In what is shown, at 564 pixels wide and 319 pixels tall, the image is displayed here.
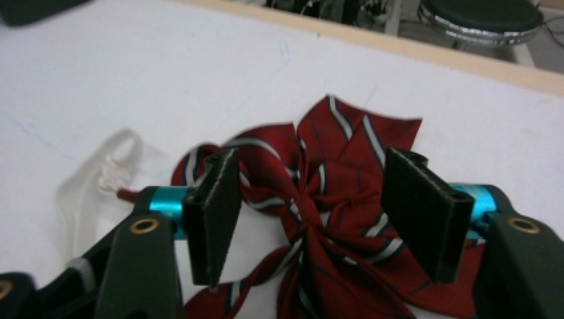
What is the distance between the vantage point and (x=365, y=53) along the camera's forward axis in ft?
0.764

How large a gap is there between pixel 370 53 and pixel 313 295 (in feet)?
0.637

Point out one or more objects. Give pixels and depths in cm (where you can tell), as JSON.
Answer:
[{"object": "pale elastic strap", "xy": [100, 176], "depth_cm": 15.5}, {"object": "red striped bow tie", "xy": [319, 200]}]

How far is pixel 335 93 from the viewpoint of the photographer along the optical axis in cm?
19.9

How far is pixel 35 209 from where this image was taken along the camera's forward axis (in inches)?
5.67

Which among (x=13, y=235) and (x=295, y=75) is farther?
(x=295, y=75)

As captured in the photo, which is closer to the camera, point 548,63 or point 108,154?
point 108,154

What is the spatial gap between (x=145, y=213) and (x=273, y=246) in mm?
69

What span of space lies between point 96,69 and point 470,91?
0.921 ft

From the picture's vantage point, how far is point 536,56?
1479 millimetres

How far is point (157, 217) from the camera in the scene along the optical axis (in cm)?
6.5

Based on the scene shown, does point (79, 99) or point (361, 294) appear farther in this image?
point (79, 99)

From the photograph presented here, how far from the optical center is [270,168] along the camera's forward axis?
13.6 cm

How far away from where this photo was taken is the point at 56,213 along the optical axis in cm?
14.2

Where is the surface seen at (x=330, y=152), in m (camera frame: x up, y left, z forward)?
(0.004, -0.026, 0.153)

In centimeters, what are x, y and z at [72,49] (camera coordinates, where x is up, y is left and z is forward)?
(9.7, 18.5, 25.4)

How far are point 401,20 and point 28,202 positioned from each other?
1998mm

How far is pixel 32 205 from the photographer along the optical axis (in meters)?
0.146
